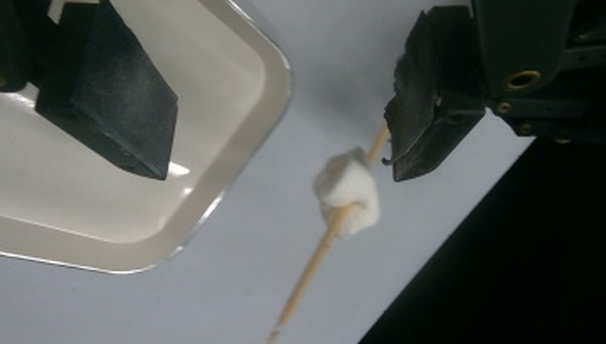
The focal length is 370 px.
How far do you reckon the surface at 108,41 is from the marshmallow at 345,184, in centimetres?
About 6.3 centimeters
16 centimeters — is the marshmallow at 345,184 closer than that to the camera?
Yep
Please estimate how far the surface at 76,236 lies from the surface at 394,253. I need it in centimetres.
About 30.4 centimeters
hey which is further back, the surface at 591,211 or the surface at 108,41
The surface at 591,211
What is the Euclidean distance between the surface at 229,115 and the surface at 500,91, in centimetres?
About 16.3 centimeters
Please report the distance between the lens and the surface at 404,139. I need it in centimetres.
About 8.7 centimeters
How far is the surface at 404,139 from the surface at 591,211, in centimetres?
About 69.3 centimeters
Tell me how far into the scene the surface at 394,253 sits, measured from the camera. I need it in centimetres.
About 39.9 centimeters
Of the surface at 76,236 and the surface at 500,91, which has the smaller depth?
The surface at 500,91
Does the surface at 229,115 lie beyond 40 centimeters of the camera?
Nope
